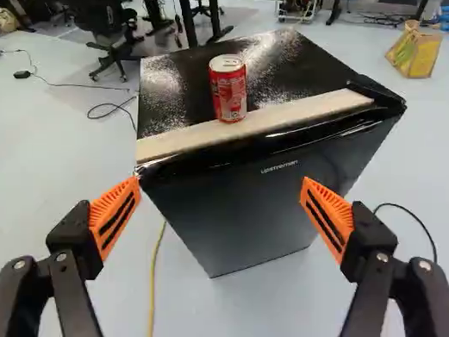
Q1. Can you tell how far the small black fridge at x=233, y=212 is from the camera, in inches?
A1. I'd say 18.0 inches.

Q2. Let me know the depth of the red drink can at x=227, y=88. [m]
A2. 0.310 meters or so.

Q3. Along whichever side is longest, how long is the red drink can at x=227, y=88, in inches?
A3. About 4.3 inches.

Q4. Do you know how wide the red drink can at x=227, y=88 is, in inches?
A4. Approximately 2.2 inches.

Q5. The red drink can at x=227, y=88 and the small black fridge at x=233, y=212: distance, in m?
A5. My estimate is 0.280 meters.

